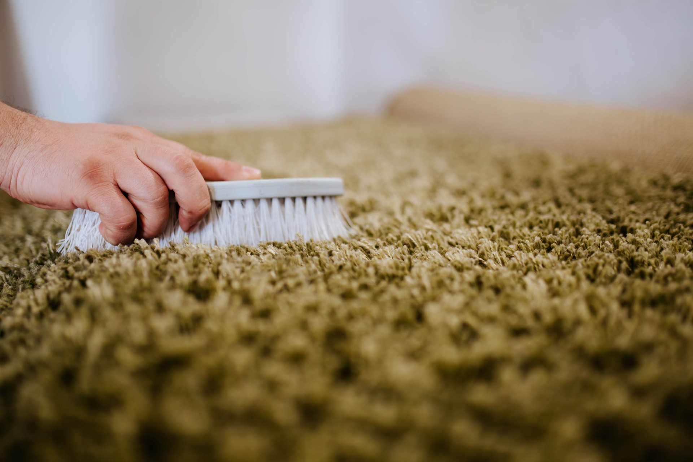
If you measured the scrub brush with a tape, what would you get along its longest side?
19.5 cm
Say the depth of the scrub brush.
30.8 cm
